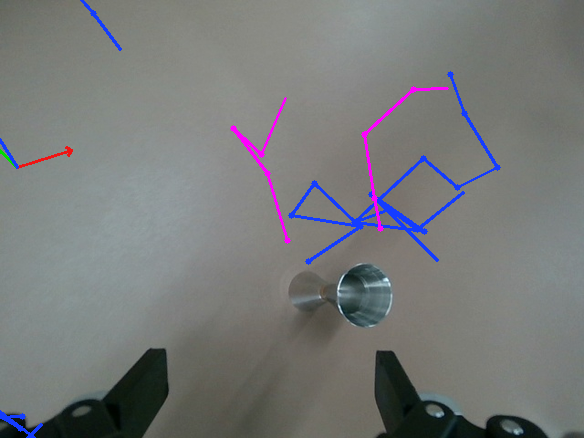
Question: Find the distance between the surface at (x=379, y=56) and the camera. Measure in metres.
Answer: 0.446

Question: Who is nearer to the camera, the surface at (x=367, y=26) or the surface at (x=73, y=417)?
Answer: surface at (x=73, y=417)

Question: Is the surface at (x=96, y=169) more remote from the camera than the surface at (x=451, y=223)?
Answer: no

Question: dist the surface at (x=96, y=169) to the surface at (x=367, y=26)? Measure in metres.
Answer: 0.362

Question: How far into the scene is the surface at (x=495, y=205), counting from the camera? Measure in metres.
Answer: 0.478

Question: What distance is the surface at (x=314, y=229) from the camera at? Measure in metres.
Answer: 0.379

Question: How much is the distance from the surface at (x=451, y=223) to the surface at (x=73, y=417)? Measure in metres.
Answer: 0.438

